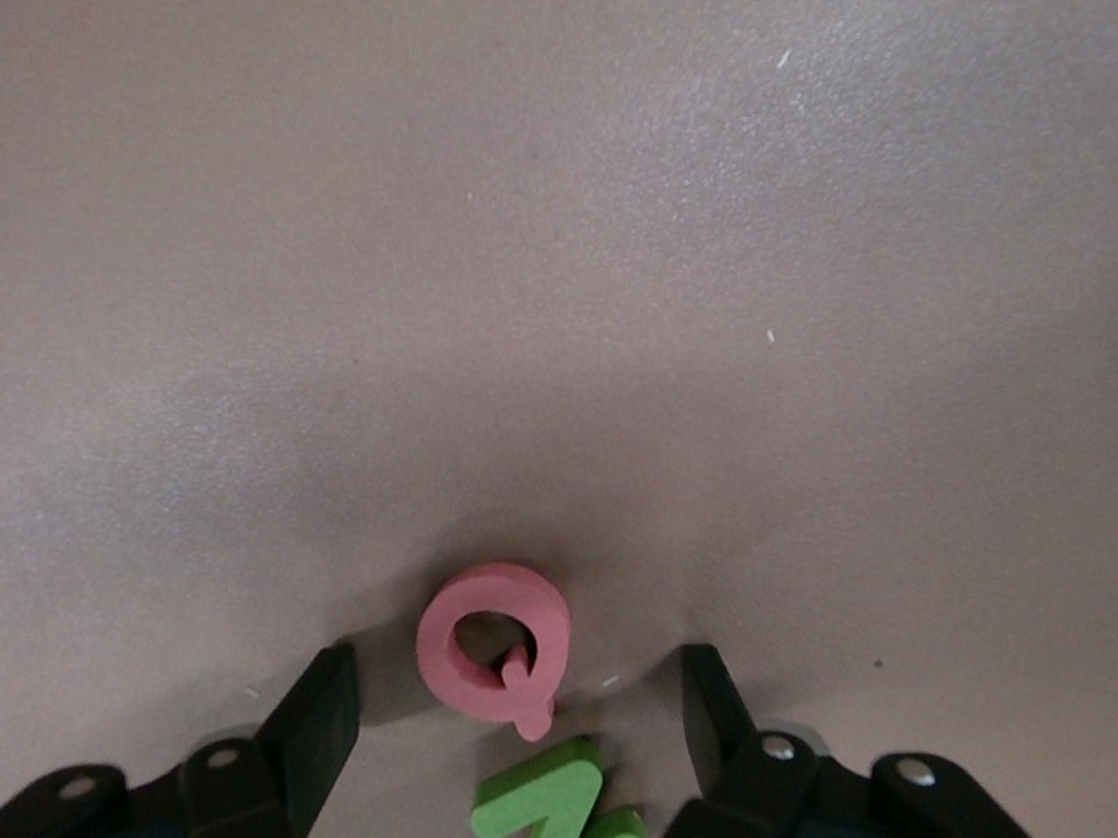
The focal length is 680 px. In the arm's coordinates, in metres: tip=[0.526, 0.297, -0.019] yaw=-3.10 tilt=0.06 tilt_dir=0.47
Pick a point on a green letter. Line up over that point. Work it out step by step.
Green letter: at (545, 795)
Spot straight below the gripper: (518, 667)
Offset right in the picture ≈ 0.008 m
Offset up in the picture ≈ -0.019 m
Picture right, in the arm's axes = (cos(yaw), sin(yaw)) = (cos(-3.10), sin(-3.10)) = (-0.999, -0.042)
Picture up, in the arm's axes = (-sin(yaw), cos(yaw)) = (0.042, -0.999)
Move = offset right * picture right + offset up * picture up = 0.008 * (-0.999, -0.042) + (-0.019) * (0.042, -0.999) = (-0.009, 0.019) m
Goal = tip + move = (0.526, 0.297) + (-0.009, 0.019) = (0.517, 0.316) m
Distance to move = sqrt((-0.009)^2 + 0.019^2) = 0.021 m
Lined up to begin with (within 0.02 m)? 0.021 >= 0.02, so no
